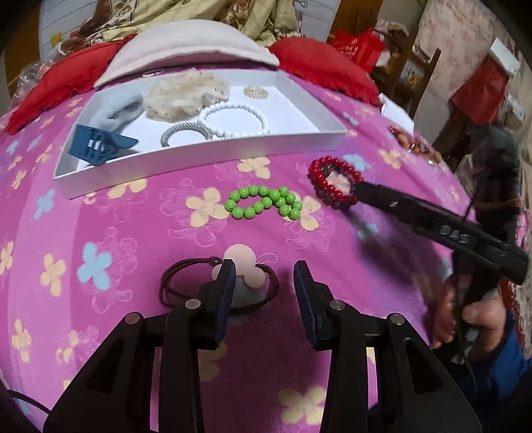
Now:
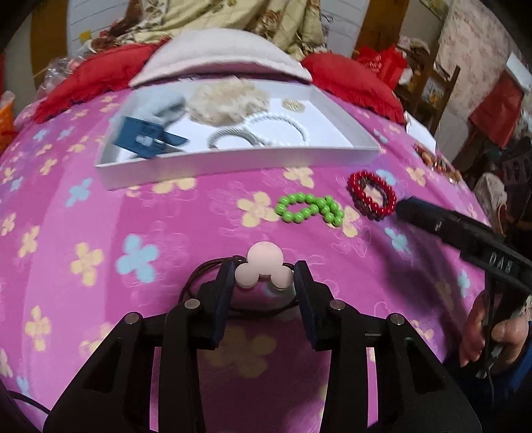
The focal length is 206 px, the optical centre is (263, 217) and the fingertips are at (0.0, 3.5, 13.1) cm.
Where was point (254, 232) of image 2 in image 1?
[202, 232]
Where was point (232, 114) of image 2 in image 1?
[187, 108]
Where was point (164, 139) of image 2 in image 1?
[113, 143]
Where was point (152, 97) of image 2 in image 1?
[109, 98]
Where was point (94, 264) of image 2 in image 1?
[59, 274]
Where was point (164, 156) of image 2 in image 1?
[112, 161]
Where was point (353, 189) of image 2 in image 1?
[314, 177]
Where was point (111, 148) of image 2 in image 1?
[68, 156]
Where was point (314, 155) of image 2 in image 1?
[272, 143]
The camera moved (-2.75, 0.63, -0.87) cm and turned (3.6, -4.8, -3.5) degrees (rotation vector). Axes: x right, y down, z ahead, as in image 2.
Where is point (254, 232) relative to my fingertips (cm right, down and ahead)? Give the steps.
Match in image 1: (202, 232)
Lens distortion: small
With the camera's turn undone = (202, 232) rotated by (-3.6, 4.8, 3.5) degrees = (219, 241)
Disparity in x = 219 - 254 = -35 px
Pixels from centre = 219 - 263 = -44 px
Depth = (focal length × move right - pixels from centre × move ahead) / disparity = (206 × (-2.75) - (-44) × (-0.87)) / (-35) = (-566.5 - 38.28) / (-35) = -604.78 / (-35) = 17.3 cm
Right of the camera = (x - centre x) × depth / focal length = (254 - 263) × 17.3 / 206 = -0.8 cm
Down from the camera = (y - centre y) × depth / focal length = (232 - 217) × 17.3 / 206 = 1.3 cm
Offset = (right, down, depth) - fingertips = (-0.8, 1.3, 17.3) - (0.0, 3.5, 13.1) = (-0.8, -2.2, 4.2) cm
Between the fingers? no
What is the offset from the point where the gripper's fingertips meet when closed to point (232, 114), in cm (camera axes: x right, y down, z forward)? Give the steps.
Match in image 1: (187, 108)
Lens distortion: too large to triangulate
Depth ≈ 23.2 cm
Right of the camera ≈ -3.8 cm
Down from the camera ≈ -12.9 cm
Offset = (right, down, depth) - fingertips = (-3.8, -12.9, 23.2) - (0.0, 3.5, 13.1) = (-3.8, -16.4, 10.1) cm
Between the fingers? no
